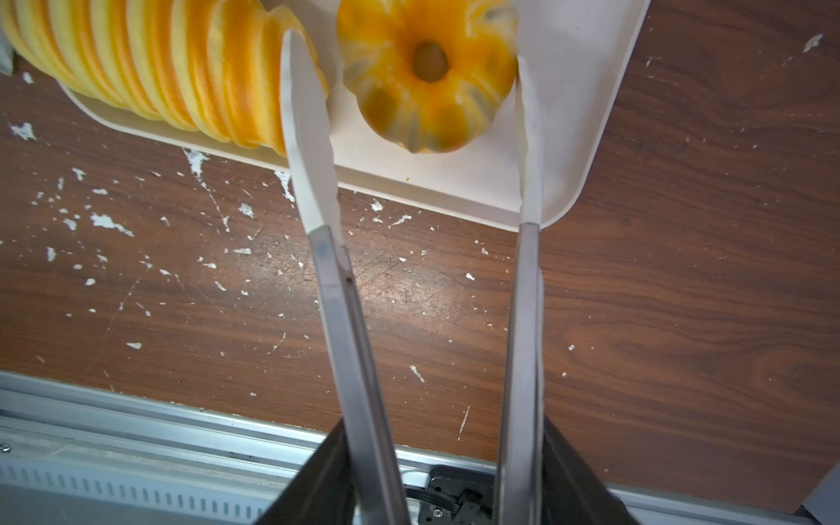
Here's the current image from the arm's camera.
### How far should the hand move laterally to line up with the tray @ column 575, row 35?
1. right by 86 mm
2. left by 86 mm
1

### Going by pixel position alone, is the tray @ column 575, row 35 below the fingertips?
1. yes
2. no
2

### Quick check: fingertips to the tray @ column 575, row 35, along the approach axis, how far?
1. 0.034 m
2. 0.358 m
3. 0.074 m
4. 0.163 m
4

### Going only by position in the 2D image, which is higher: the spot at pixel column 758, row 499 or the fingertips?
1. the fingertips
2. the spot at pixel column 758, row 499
1

